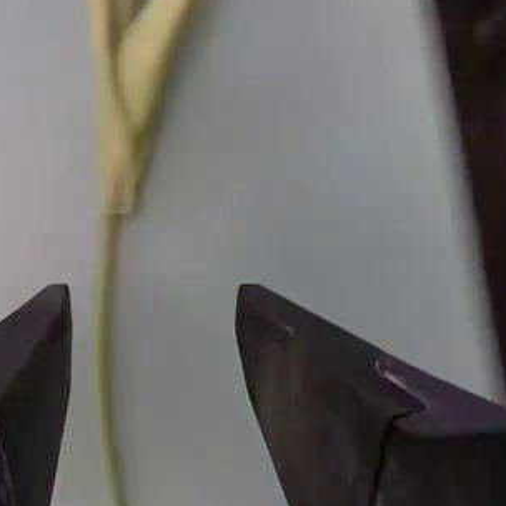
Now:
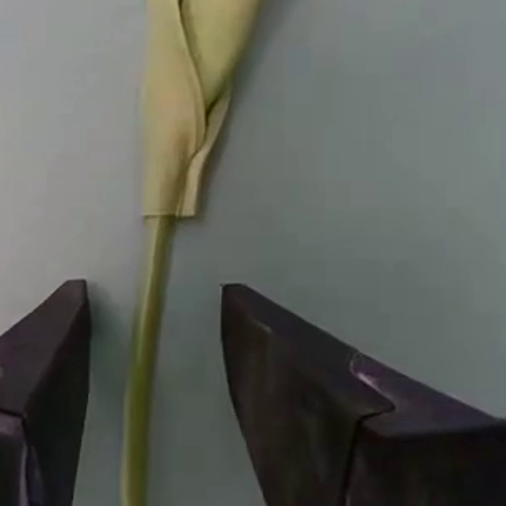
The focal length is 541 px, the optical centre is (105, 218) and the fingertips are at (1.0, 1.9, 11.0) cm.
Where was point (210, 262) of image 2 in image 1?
[151, 249]
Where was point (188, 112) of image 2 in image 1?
[122, 145]
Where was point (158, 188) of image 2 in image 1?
[106, 196]
